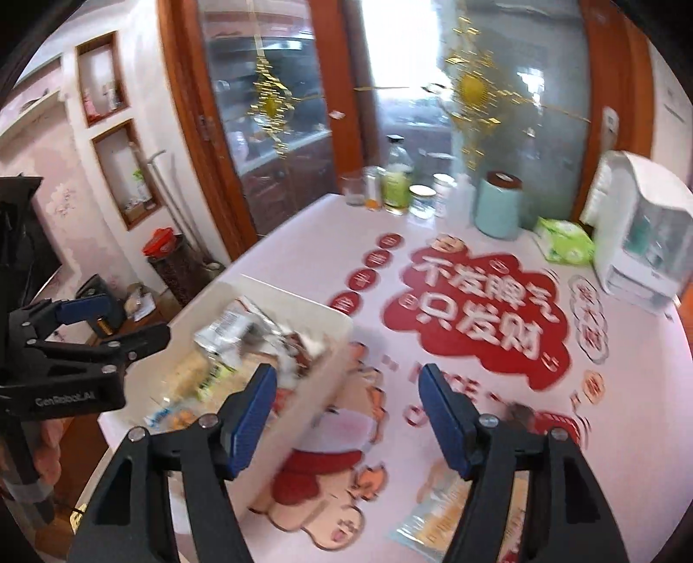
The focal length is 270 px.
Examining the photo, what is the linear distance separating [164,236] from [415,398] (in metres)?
1.344

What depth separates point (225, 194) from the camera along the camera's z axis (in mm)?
1104

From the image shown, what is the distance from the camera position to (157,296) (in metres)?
1.262

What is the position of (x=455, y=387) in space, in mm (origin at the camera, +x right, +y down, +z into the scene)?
(138, 114, 306)

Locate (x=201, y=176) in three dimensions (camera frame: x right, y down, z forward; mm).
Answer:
(-692, -573, 1020)

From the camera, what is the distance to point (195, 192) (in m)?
1.132

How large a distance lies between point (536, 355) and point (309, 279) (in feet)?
1.356

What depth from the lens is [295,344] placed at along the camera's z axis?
36.6 cm

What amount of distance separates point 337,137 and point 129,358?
0.729 metres

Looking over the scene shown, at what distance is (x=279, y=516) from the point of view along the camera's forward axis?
0.213 m

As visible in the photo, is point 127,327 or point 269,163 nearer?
point 269,163

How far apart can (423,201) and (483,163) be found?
0.190 meters

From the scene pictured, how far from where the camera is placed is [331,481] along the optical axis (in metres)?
0.243

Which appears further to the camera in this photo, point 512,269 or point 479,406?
point 512,269

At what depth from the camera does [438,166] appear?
1.941ft

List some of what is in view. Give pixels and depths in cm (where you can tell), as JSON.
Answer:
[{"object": "table", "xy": [303, 256], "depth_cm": 55.3}, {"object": "clear-wrapped snack", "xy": [438, 516]}]

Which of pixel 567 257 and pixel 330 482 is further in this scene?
pixel 567 257

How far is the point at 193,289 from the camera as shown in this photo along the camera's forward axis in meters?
1.310
